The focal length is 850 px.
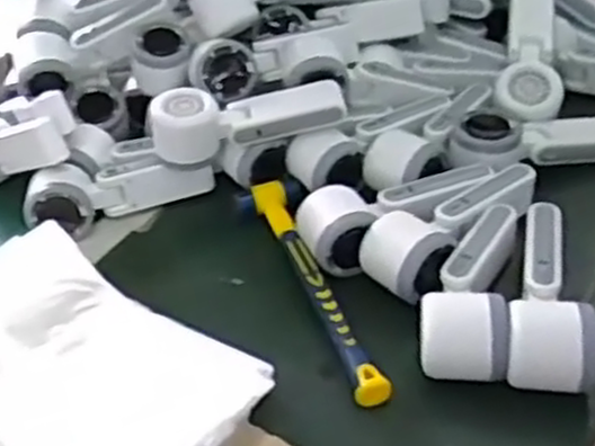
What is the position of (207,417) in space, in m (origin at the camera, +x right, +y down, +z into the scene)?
(-0.056, 0.120, 0.528)

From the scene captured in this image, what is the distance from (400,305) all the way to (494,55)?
1.009ft

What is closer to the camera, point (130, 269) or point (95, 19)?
point (130, 269)

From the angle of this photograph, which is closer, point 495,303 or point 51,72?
point 495,303

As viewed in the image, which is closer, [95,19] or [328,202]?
[328,202]

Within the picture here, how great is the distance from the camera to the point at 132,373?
561 millimetres

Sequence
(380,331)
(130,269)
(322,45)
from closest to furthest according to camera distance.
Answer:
(380,331) < (130,269) < (322,45)

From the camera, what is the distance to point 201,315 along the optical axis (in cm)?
66.6

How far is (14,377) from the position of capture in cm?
55.2

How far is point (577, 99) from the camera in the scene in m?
0.86

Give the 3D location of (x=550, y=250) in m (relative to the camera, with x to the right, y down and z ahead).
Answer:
(0.182, 0.019, 0.633)

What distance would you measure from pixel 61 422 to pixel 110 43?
1.348 ft

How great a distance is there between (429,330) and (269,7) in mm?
403

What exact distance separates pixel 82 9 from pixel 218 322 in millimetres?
367

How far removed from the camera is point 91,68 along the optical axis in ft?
2.68

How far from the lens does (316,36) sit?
788mm

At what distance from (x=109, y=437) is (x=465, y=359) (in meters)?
0.24

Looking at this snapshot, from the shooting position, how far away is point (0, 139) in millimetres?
761

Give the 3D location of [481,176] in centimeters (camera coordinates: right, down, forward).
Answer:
(14.7, -3.8, 69.3)

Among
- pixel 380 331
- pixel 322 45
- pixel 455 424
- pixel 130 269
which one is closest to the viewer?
pixel 455 424

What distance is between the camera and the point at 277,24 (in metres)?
0.80

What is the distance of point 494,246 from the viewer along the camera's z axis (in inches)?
25.71

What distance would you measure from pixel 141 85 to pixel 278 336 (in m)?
0.32
